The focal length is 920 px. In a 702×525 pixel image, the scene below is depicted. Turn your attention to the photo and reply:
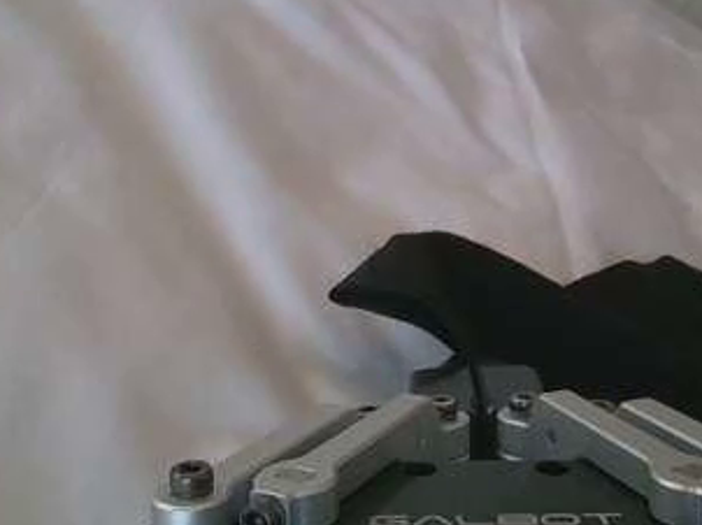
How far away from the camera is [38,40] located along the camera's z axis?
27.7 centimetres

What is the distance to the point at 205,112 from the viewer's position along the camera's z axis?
0.295 m

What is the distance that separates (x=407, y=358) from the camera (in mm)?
240

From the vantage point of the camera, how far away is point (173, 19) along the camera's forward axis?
0.342 m

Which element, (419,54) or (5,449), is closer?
(5,449)

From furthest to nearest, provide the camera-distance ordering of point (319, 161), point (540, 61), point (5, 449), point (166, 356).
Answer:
point (540, 61)
point (319, 161)
point (166, 356)
point (5, 449)

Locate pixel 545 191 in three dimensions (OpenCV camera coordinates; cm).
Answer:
(7.9, -2.9, 36.9)

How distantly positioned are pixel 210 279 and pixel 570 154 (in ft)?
0.773

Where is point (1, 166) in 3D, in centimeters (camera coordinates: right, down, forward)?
(-8.1, -2.3, 21.7)

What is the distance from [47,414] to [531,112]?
0.330m

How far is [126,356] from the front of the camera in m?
0.189

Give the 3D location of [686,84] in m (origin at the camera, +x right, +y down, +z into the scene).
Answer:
(0.299, -0.157, 0.786)

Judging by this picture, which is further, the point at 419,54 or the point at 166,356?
the point at 419,54

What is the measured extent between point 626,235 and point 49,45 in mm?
229

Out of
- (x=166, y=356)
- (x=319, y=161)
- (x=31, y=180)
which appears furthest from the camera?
(x=319, y=161)

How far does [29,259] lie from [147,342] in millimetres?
30

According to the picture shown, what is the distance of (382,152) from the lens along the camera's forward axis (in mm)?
339

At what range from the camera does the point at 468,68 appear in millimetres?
466

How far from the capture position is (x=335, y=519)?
13.3 cm

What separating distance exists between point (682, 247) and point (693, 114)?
33.0 cm

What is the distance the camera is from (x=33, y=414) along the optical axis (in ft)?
0.548

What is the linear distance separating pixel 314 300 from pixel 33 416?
0.087m
